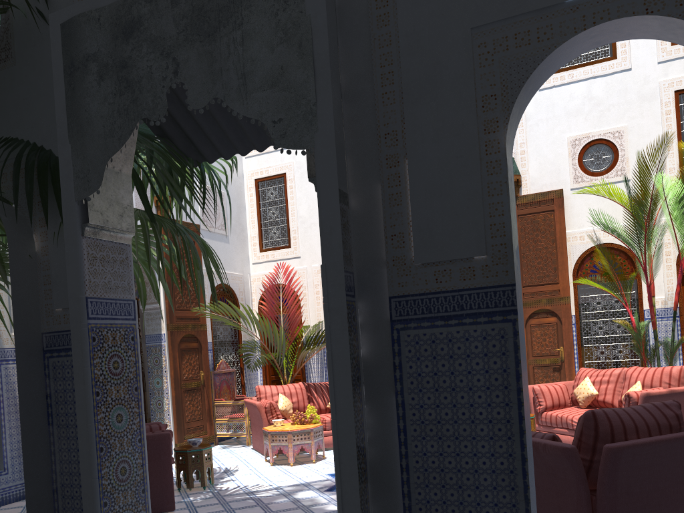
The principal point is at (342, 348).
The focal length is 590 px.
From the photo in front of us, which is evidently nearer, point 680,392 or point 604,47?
point 680,392

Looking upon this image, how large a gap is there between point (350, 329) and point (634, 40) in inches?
222

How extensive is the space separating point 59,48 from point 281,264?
5.23m

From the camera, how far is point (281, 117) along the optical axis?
2.00 metres

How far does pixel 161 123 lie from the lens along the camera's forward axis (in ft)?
10.2

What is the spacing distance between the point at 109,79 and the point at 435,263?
147 cm

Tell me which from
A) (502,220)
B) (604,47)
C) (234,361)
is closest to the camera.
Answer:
(502,220)

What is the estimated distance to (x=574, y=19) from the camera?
6.17 feet

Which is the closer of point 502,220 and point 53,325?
point 502,220

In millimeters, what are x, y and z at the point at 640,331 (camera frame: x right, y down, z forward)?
(2710, -157, 5316)

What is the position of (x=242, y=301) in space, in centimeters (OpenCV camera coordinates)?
(-129, -61, 757)

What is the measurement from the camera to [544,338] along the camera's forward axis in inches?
247

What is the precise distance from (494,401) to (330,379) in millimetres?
575

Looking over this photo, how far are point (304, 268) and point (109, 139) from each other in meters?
5.19

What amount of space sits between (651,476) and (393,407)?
1.22 meters

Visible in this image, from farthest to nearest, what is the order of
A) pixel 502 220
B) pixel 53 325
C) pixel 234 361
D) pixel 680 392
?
pixel 234 361
pixel 680 392
pixel 53 325
pixel 502 220

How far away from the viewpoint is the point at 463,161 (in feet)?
6.66

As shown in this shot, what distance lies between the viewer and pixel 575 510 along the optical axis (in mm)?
2514

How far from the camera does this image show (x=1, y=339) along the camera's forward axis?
450cm

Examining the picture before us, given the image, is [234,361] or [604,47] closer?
[234,361]

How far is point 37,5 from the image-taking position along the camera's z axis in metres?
2.84

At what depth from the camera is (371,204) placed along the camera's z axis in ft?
7.19

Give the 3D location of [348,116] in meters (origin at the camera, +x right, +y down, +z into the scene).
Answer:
(0.02, -0.88, 2.22)
